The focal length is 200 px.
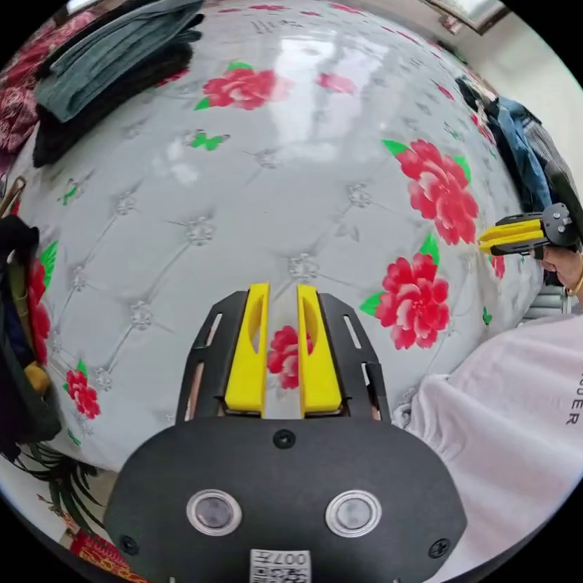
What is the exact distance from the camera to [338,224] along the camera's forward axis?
0.27 metres

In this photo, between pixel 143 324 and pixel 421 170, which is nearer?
pixel 143 324

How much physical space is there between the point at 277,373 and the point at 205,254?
0.617ft

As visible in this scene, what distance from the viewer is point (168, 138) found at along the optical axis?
237 millimetres

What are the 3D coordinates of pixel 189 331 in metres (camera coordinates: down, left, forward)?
(0.053, 0.136, 0.240)

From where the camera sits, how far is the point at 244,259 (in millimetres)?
253

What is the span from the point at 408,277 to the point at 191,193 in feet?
1.18

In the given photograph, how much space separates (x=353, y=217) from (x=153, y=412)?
0.43 meters

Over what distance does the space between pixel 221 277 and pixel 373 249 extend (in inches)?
8.76

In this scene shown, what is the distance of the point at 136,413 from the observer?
21.8cm

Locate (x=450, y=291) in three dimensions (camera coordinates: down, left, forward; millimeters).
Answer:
(2, -301, 302)

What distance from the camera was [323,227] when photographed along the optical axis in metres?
0.27

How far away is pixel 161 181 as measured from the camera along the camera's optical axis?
23.6 cm

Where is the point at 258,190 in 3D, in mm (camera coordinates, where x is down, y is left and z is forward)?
(-145, 47, 258)

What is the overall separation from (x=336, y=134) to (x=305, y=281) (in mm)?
274

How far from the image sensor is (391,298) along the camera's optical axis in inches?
11.10

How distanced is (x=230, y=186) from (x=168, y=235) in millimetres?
112

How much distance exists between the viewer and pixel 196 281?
243 millimetres

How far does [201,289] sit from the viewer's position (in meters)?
0.24
